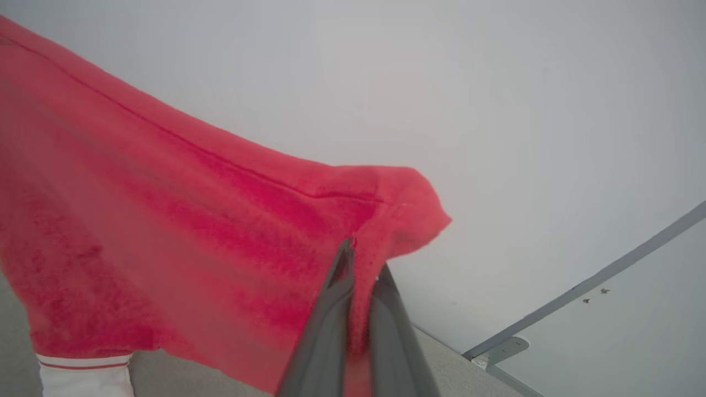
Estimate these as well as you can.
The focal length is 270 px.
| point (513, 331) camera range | 57 centimeters. |
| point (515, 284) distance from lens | 51 centimeters. |
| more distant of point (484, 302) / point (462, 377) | Point (484, 302). |
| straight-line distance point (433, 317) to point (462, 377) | 22 centimeters. |
